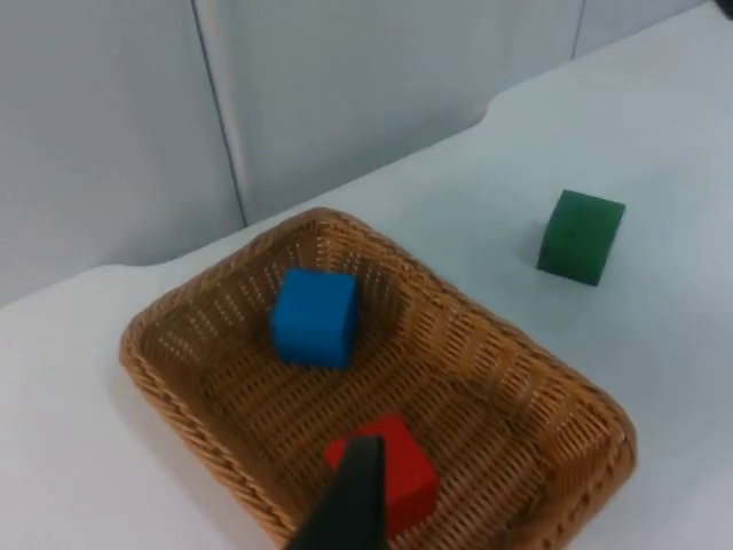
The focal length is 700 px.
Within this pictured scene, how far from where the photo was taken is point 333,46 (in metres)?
0.579

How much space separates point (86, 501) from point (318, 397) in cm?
16.2

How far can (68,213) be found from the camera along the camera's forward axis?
54.0 cm

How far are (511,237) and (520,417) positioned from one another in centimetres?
18.9

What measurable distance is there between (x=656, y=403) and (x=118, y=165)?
1.408ft

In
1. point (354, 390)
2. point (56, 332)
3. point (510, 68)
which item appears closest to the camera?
point (354, 390)

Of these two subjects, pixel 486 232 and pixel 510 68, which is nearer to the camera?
pixel 486 232

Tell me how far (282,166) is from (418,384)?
25.2 centimetres

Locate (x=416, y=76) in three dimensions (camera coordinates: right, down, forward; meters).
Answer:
(0.042, -0.196, 0.653)

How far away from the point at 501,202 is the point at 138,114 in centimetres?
31.1

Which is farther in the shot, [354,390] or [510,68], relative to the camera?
[510,68]

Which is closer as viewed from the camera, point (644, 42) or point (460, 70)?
point (460, 70)

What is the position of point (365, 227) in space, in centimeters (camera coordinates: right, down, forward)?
(-0.3, -4.4, 51.9)

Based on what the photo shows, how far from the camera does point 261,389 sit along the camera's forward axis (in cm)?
49.3

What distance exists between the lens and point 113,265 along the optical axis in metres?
0.591

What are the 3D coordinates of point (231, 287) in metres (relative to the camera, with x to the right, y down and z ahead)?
(-0.100, 0.000, 0.505)

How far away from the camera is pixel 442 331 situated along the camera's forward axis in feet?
1.584

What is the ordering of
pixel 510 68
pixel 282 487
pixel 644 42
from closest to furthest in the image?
pixel 282 487 < pixel 510 68 < pixel 644 42

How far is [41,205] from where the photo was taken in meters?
0.524

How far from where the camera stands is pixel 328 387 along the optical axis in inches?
19.39

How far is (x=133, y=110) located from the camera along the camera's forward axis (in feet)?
1.690

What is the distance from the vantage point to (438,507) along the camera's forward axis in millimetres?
434

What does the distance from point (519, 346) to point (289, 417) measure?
0.161 meters
